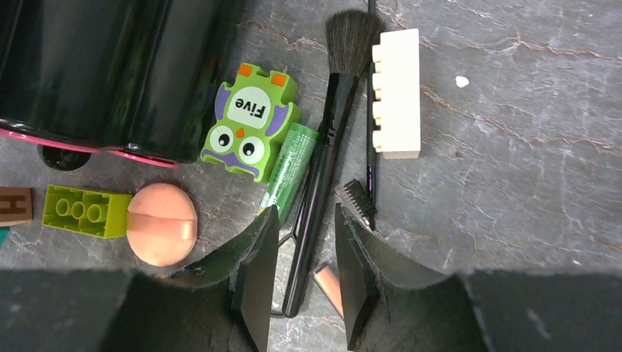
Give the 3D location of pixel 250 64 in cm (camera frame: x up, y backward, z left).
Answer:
(7.3, -20.3, 3.8)

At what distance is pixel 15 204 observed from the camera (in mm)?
263

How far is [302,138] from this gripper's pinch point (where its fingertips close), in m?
0.059

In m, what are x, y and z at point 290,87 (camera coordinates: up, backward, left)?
(0.057, -0.201, 0.012)

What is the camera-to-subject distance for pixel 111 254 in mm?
247

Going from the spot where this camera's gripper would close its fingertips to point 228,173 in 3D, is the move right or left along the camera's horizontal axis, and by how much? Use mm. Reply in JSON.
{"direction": "left", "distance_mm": 55}

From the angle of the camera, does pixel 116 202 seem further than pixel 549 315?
Yes

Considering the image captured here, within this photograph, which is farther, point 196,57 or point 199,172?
point 199,172

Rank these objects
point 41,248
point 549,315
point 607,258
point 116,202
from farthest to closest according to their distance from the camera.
point 41,248 > point 116,202 > point 607,258 > point 549,315

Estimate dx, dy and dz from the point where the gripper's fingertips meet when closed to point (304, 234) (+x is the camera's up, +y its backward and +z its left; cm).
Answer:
(-1.8, -4.6, 0.2)

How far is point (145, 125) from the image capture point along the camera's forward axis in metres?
0.172

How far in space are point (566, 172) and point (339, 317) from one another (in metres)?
0.150

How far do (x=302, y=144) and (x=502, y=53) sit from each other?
125mm

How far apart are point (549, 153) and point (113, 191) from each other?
29.7 cm

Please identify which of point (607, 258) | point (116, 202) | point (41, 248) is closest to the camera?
point (607, 258)

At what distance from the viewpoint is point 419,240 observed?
0.183 metres

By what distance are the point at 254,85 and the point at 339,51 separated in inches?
2.26

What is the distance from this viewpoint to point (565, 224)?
0.537ft

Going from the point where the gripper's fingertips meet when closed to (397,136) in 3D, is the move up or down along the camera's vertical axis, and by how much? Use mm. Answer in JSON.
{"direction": "up", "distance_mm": 38}

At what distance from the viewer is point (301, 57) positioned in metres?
0.213

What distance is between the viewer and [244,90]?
0.666ft

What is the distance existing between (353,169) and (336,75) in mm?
59

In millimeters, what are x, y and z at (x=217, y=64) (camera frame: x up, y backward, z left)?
(71, -200, 58)

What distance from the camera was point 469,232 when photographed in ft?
0.579

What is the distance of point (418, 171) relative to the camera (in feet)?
0.612

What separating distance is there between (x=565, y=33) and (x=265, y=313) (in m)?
0.207

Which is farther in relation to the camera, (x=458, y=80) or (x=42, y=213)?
(x=42, y=213)
